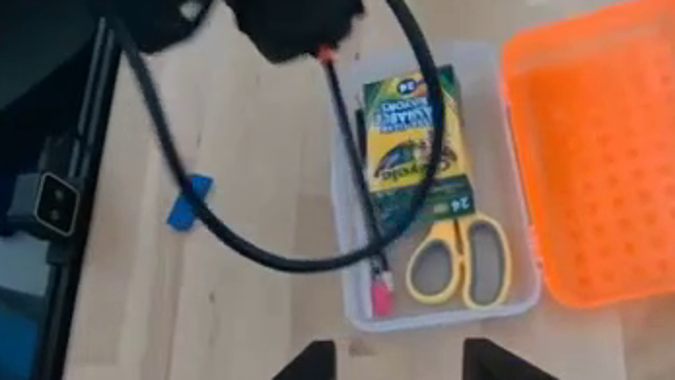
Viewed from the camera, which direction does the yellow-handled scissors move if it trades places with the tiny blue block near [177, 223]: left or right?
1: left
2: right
1: left
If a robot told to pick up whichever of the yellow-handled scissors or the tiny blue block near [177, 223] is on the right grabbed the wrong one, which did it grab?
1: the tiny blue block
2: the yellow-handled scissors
1: the tiny blue block
